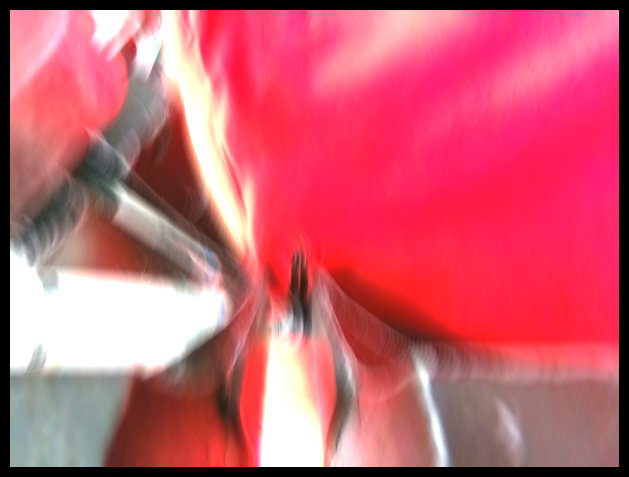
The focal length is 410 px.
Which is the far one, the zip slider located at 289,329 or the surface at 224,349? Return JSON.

{"estimate": "zip slider located at 289,329"}

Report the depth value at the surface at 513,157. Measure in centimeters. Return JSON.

{"estimate_cm": 10.6}

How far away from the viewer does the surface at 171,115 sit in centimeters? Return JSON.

{"estimate_cm": 9.7}

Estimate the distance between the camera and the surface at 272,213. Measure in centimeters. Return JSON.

{"estimate_cm": 17.4}

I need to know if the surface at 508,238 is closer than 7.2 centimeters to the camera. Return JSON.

{"estimate": false}

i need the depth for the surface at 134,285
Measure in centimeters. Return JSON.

{"estimate_cm": 12.4}

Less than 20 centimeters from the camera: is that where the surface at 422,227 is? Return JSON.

{"estimate": true}

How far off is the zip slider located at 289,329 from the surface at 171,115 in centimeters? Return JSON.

{"estimate_cm": 9.0}

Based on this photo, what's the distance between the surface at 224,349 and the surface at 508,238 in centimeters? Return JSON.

{"estimate_cm": 7.5}

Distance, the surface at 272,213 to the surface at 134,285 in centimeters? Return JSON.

{"estimate_cm": 6.7}

